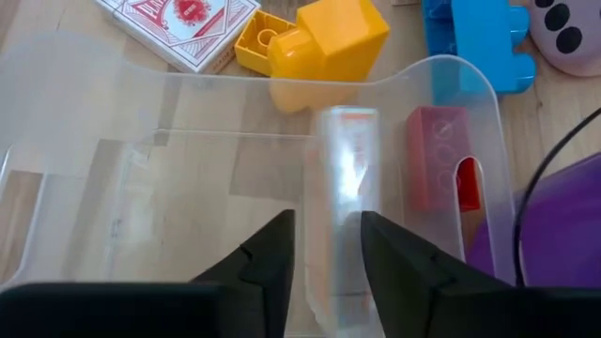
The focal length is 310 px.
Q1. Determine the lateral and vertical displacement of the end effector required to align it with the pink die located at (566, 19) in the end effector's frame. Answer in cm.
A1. Right 16.9 centimetres, then up 7.9 centimetres

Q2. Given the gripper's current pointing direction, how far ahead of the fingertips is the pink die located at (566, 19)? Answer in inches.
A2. Roughly 5.2 inches

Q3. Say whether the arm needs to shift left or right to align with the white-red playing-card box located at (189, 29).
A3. Left

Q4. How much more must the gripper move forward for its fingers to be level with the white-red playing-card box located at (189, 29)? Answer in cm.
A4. Roughly 11.8 centimetres

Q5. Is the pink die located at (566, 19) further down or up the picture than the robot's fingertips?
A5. Up

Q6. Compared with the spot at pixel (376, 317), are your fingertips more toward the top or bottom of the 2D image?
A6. Top

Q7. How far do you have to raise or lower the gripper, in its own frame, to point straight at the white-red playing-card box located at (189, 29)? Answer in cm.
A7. Up 7.2 centimetres

